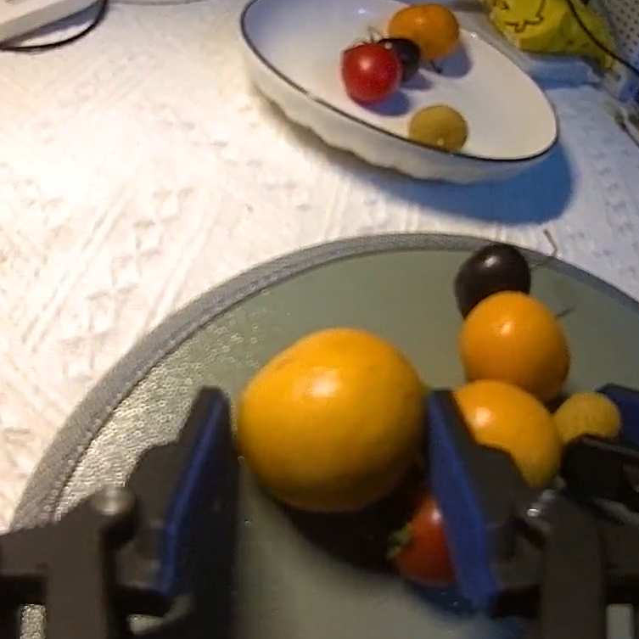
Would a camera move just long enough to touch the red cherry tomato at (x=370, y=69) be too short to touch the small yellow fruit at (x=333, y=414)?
no
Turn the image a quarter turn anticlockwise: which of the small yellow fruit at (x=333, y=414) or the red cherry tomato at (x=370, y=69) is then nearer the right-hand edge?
the small yellow fruit
